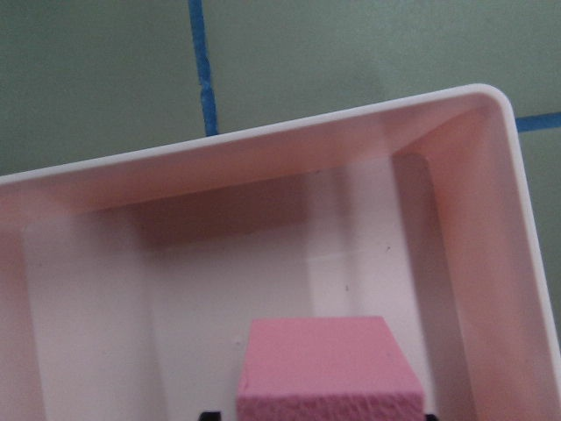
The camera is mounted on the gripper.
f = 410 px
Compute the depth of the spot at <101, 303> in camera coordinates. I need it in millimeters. Roughly 296 mm.
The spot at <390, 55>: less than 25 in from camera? Yes
